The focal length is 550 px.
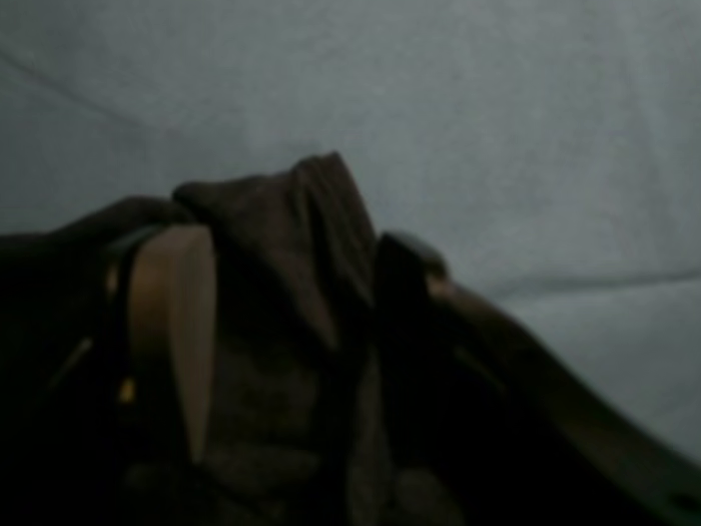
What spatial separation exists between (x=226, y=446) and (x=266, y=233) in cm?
6.7

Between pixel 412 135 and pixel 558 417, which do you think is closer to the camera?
pixel 558 417

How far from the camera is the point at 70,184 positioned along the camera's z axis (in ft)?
0.625

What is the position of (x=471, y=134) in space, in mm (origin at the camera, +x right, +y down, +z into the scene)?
(51, -55, 252)

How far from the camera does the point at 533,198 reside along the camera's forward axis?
0.252 meters

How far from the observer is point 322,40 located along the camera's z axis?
241mm

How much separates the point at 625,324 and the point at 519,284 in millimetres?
52

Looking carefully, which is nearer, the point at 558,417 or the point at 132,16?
the point at 558,417

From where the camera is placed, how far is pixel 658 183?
0.914ft

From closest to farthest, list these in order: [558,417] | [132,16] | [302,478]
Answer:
[558,417]
[302,478]
[132,16]

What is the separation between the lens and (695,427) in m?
0.246

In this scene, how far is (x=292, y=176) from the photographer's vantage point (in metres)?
0.187

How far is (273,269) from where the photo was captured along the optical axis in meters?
0.174

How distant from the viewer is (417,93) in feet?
0.816

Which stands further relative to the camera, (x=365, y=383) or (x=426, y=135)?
(x=426, y=135)

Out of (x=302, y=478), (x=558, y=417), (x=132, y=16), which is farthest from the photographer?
(x=132, y=16)

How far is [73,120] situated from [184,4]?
6.9cm

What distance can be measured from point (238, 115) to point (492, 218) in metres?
0.114

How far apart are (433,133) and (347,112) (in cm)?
3.8

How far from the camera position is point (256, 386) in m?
0.169

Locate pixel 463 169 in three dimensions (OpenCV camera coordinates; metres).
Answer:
(0.047, -0.039, 0.245)

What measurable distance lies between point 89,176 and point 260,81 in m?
0.079

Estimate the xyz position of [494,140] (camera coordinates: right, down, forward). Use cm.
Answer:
(6.2, -5.3, 25.5)
